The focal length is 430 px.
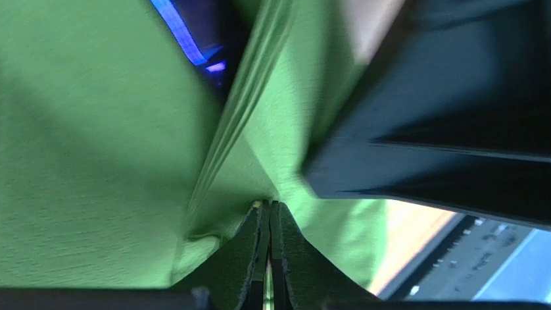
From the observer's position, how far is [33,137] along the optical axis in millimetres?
100

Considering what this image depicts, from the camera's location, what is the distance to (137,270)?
0.137 m

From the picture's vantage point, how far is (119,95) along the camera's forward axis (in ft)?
0.352

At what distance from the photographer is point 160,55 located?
10.8cm

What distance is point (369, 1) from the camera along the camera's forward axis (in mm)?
145

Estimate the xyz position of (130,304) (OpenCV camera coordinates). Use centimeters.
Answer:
(-1.1, 1.1, 3.2)

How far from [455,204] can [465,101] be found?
33 millimetres

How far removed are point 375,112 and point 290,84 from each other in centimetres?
3.1

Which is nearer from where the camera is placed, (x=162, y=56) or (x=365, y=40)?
(x=162, y=56)

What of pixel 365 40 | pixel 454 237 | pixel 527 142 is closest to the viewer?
pixel 527 142

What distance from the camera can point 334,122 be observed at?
126 mm

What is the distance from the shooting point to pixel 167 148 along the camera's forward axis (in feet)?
0.402

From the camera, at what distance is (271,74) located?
0.411ft

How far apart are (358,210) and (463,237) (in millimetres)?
158

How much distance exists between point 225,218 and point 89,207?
4.5 cm

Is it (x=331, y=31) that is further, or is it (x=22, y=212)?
(x=331, y=31)

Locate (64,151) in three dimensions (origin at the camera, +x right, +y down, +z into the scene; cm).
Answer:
(-5.3, -0.1, 10.6)
